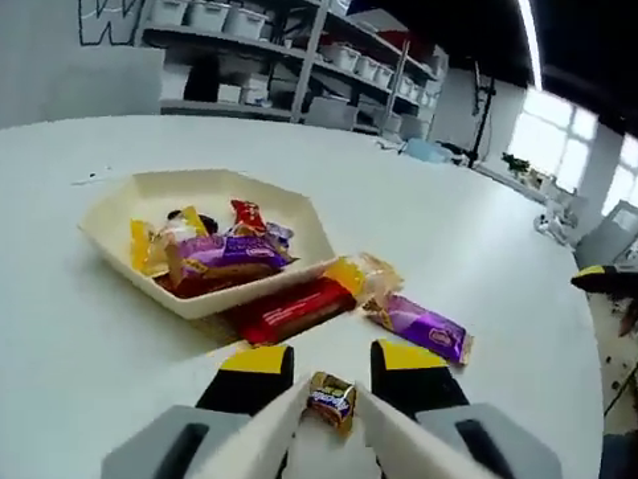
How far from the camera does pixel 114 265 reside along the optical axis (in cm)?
14.2

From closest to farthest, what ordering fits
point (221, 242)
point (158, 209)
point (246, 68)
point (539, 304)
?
point (221, 242)
point (158, 209)
point (539, 304)
point (246, 68)

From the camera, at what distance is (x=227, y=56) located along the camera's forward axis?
2.12 m

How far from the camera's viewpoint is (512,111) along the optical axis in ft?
12.90

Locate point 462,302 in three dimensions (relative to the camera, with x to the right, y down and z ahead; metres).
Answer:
(0.140, 0.064, 0.245)

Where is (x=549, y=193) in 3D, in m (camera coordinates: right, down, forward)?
(2.849, -0.511, 2.554)

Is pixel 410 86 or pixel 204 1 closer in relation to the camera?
pixel 204 1

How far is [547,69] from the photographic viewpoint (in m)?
2.83

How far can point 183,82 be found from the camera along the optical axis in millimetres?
1772

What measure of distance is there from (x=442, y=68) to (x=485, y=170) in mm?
2490

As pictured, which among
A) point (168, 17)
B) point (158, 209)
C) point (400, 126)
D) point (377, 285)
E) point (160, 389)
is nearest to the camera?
point (160, 389)

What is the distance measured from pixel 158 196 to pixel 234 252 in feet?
0.51

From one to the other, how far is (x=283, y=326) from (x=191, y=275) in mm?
61

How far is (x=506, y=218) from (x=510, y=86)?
5.30 m

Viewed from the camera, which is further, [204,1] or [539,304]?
[204,1]

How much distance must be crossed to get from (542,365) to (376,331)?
169 mm

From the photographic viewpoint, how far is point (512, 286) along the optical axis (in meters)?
0.30

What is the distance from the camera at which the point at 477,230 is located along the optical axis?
45.5 centimetres

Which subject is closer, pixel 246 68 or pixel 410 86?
pixel 246 68

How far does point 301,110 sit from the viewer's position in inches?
90.88

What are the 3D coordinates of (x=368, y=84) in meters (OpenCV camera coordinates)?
(0.534, -1.691, 2.687)

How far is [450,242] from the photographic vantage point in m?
0.37

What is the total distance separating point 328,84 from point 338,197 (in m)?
3.16
